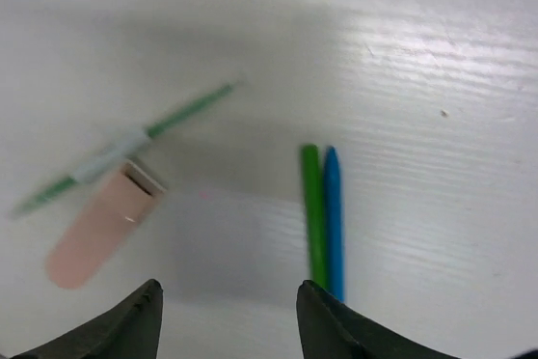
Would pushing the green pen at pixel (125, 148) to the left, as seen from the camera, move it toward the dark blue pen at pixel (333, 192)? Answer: no
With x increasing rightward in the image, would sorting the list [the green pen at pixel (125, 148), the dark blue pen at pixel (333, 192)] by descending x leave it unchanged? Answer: no
